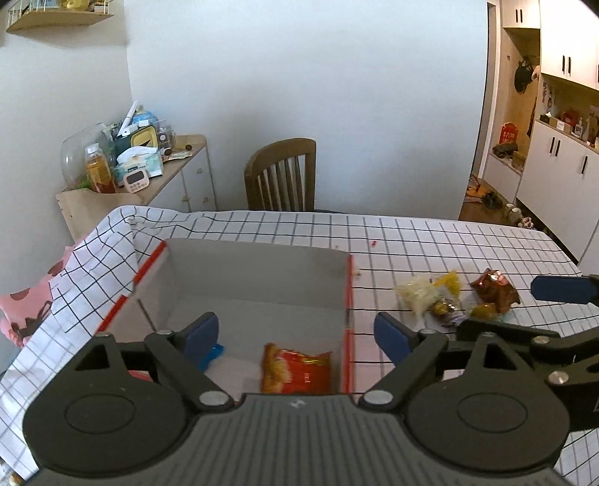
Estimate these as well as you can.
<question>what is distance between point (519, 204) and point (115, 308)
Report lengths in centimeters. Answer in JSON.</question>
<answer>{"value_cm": 295.4}</answer>
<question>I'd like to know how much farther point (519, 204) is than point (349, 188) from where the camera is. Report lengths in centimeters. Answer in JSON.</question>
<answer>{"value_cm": 73.5}</answer>
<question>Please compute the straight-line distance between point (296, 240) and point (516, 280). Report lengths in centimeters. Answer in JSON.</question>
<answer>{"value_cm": 47.7}</answer>
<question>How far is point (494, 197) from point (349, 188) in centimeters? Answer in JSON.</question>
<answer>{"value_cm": 195.0}</answer>
